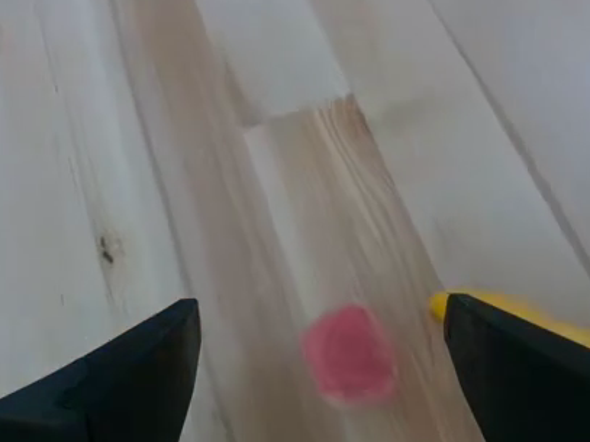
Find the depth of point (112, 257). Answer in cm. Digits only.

16.1

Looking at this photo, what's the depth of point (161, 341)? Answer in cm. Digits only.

8.0

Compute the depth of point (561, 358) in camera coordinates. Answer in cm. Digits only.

7.3

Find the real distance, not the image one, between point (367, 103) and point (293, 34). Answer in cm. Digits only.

4.4

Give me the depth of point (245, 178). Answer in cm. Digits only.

16.8

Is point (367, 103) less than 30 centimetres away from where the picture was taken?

yes

